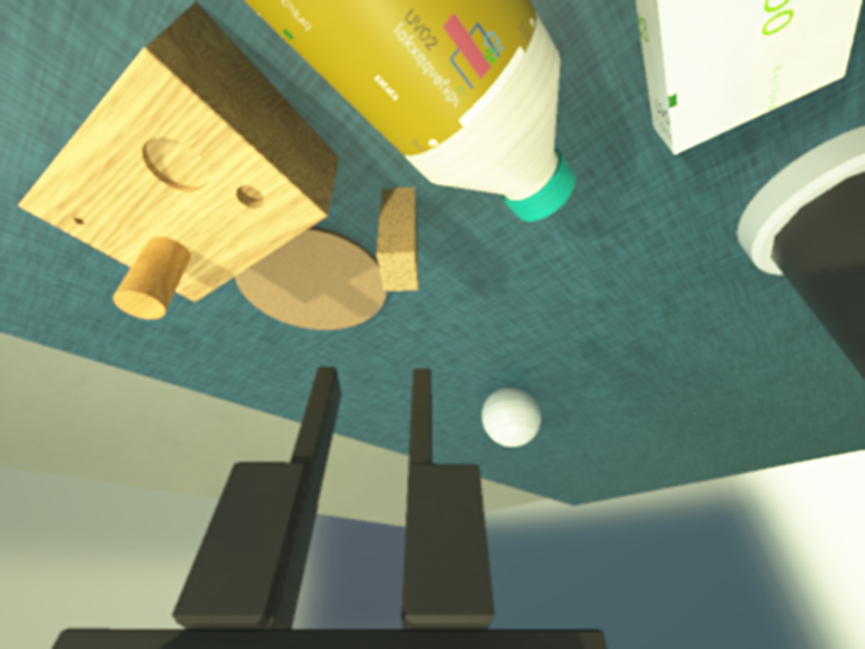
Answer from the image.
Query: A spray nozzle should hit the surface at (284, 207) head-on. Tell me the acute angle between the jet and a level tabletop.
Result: 90 deg
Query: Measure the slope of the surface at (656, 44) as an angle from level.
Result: 89 deg
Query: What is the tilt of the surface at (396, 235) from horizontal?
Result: 90 deg
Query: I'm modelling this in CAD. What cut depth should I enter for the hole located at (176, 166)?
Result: 0.4 cm
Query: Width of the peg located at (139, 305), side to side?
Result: 1.8 cm
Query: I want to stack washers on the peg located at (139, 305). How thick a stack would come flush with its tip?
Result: 3.2 cm
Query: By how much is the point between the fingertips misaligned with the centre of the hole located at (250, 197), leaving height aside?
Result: 5.5 cm
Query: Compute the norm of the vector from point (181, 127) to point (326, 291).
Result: 14.0 cm
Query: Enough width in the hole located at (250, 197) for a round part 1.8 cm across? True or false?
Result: false
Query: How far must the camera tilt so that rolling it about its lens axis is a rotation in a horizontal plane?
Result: 53 deg
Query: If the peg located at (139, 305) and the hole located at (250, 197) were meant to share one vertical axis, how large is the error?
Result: 5.4 cm
